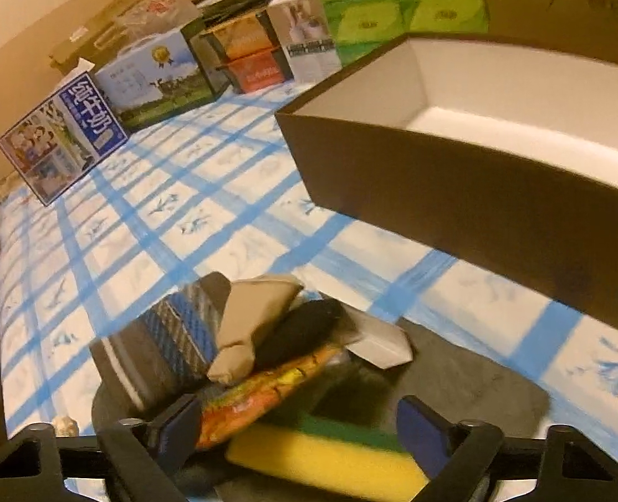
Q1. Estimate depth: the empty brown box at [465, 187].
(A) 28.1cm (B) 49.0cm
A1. (A)

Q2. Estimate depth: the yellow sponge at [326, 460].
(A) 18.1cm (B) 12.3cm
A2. (A)

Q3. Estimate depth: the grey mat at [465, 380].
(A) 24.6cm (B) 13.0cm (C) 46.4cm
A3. (A)

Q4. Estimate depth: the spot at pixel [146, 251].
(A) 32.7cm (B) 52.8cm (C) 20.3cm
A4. (B)

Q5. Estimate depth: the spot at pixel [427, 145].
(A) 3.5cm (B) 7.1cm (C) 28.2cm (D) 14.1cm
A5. (C)

